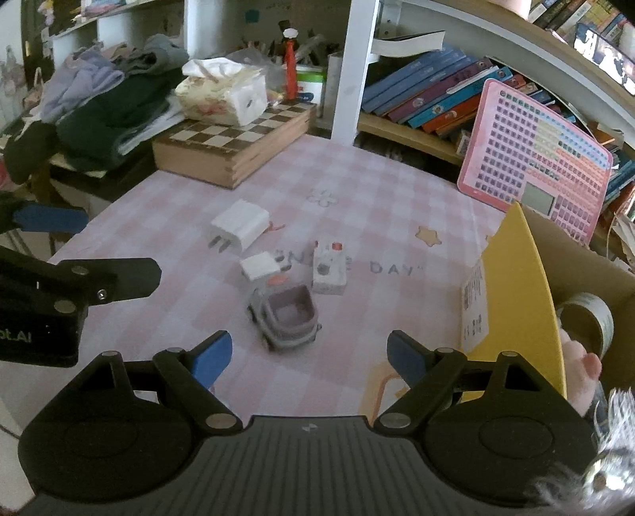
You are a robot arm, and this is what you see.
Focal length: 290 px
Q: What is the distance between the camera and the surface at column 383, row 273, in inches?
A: 11.6 inches
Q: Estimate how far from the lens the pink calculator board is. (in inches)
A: 14.8 inches
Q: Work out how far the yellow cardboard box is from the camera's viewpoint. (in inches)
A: 7.1 inches
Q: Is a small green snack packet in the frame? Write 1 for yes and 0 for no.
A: 0
